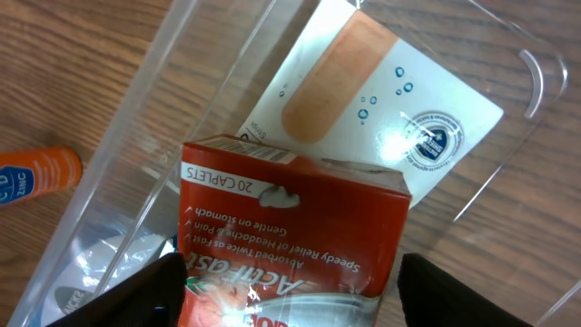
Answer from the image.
As pictured, are the gripper fingers to the left or the right of the container near [493, 239]?
[1] right
[2] left
2

To bring the bottle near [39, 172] to the container near [493, 239], is the motion to the right or to the left in the image?
[1] left
[2] right
2

Say whether the bottle appears up or down from the container near [493, 239] in the image.
[1] up
[2] down
1

Would going 0.1 m forward take the gripper's fingertips beyond the bottle?
[1] Yes
[2] No
1

moving the gripper 0.03 m forward: do the fingertips end up short of the container near [493, 239]?
[1] Yes
[2] No
1

